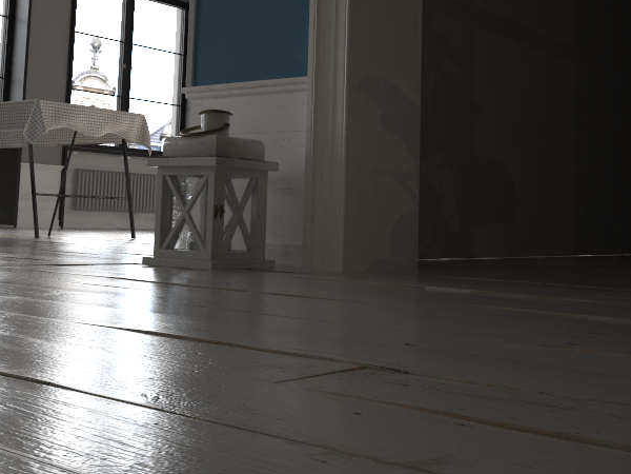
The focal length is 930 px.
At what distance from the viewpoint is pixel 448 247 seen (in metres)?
4.14

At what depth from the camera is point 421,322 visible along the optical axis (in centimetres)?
146

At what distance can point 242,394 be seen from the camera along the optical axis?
826mm

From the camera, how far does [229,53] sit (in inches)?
122

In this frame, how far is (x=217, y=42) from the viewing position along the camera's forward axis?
3138mm

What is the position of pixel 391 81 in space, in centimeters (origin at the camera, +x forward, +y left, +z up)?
(295, -25, 50)

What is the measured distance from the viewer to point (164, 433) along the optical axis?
673mm

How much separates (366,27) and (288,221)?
25.6 inches

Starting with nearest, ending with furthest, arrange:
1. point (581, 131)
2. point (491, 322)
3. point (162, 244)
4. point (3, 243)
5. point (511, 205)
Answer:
point (491, 322)
point (162, 244)
point (3, 243)
point (511, 205)
point (581, 131)

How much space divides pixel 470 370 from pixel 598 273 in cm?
243

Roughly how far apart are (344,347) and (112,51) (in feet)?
162

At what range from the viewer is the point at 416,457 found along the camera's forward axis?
2.09ft

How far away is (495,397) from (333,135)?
6.53ft

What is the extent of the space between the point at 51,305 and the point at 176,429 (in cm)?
89

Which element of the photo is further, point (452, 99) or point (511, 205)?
point (511, 205)

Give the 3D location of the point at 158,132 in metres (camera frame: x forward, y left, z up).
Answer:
(51.07, 8.70, 5.76)

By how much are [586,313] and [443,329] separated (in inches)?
17.9

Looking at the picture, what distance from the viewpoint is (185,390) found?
834mm

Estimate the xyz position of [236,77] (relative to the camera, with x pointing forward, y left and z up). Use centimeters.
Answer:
(308, 27, 53)

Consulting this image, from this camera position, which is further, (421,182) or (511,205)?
(511,205)

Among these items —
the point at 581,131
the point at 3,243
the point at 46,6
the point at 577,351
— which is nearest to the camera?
the point at 577,351

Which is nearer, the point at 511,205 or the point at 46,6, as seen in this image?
the point at 511,205

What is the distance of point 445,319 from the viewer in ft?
5.06
